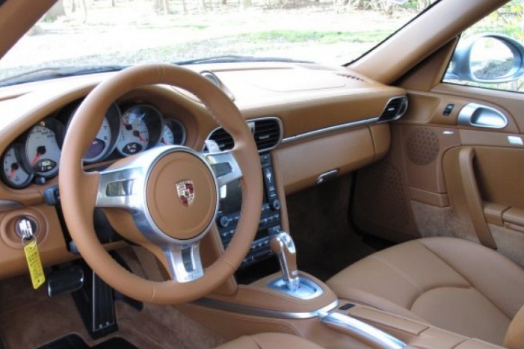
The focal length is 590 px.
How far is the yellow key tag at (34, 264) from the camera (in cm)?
168.8
